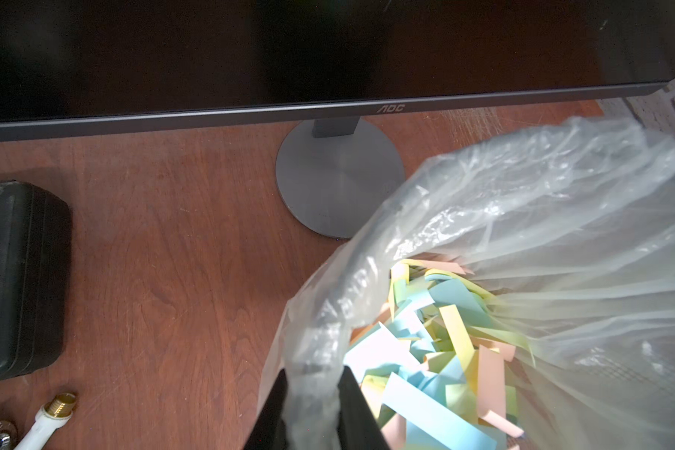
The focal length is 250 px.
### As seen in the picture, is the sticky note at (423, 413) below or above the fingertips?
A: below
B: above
A

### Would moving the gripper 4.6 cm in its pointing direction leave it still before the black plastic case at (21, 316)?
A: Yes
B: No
A

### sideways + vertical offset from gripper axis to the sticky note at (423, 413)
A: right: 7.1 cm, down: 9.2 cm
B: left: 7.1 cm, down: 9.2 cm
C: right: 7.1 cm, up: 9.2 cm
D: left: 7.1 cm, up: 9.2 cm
A

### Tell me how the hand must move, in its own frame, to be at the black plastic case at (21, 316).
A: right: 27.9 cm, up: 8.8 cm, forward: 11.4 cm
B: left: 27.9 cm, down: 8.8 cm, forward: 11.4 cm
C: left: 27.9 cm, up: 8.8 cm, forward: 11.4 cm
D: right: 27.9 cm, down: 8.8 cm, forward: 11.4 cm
B

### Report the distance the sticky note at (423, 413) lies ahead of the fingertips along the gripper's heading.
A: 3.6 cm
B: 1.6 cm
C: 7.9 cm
A

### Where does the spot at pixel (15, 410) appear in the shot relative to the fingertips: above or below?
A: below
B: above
A

